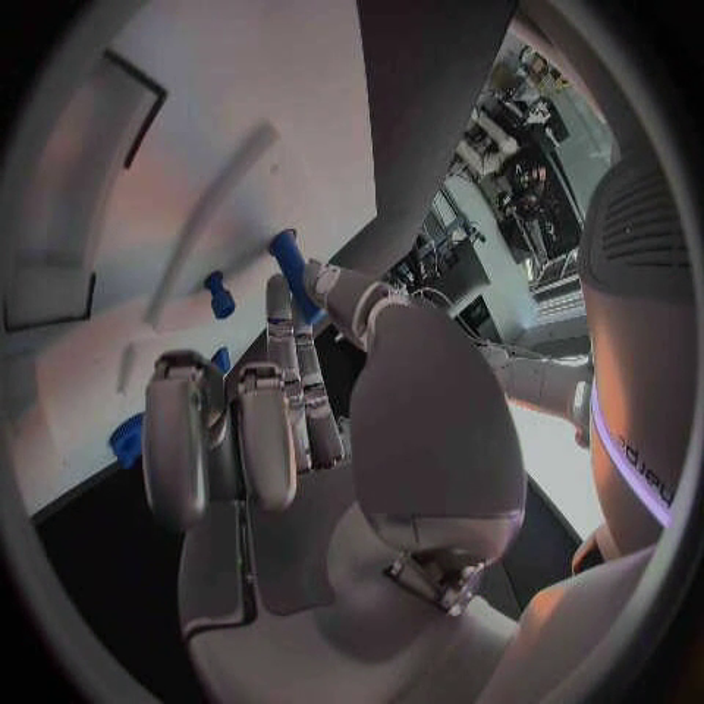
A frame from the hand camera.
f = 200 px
**Estimate, in the real 3D scene, the distance from the surface at (442,285) to the surface at (277,250). Measure in millimeters.**
1445

**Estimate, in the real 3D scene, the distance from the surface at (194,279) to the surface at (327,169). Measure in millimeters.**
96

**Estimate, in the real 3D scene, the distance from the surface at (207,217) to the surface at (225,182). Measure in millimeters.**
15

